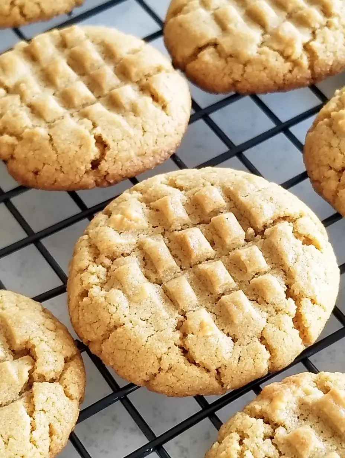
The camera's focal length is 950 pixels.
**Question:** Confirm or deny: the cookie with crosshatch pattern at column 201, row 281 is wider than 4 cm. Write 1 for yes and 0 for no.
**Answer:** 1

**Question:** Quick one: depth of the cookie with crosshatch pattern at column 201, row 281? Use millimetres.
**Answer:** 242

